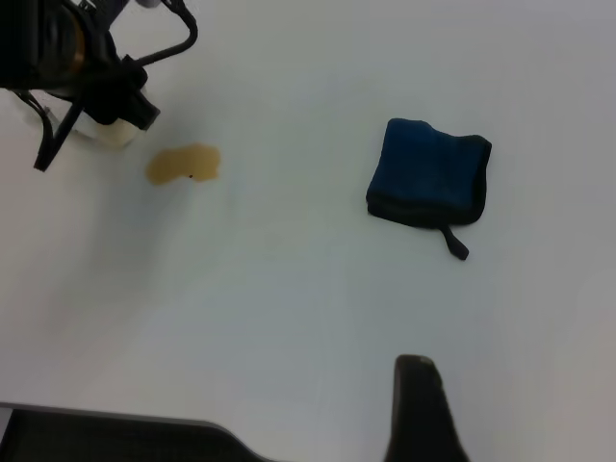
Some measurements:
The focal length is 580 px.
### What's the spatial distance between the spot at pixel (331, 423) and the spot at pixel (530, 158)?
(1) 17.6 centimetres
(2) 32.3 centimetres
2

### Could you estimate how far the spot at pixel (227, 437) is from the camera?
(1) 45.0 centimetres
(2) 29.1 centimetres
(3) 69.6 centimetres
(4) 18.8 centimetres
1

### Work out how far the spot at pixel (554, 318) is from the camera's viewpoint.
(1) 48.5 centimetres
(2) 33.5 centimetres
1

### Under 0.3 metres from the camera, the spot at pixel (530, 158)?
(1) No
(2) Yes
1

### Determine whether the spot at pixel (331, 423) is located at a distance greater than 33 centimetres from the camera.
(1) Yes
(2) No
1

